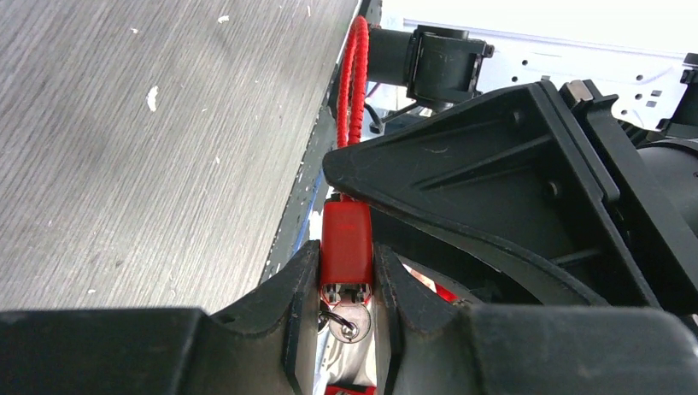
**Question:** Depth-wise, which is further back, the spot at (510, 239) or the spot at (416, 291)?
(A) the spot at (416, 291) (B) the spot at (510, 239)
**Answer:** B

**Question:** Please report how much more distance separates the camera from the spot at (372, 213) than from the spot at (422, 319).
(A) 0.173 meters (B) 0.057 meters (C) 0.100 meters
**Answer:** C

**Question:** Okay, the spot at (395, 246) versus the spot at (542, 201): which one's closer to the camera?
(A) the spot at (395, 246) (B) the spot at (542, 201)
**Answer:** B

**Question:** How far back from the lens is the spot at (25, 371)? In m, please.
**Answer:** 0.031 meters

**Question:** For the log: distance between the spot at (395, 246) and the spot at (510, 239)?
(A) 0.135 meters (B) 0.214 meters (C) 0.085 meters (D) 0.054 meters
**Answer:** D

